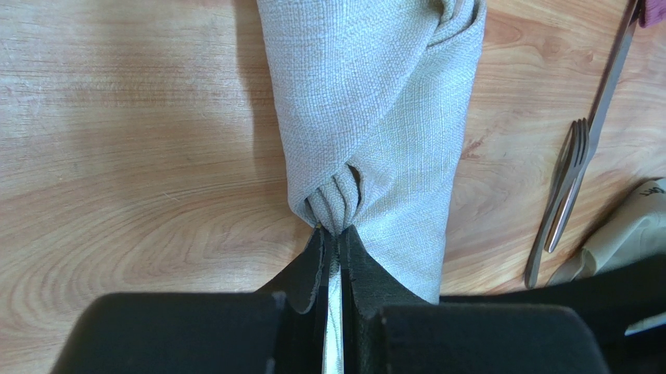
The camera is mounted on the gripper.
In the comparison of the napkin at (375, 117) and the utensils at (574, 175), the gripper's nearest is the napkin.
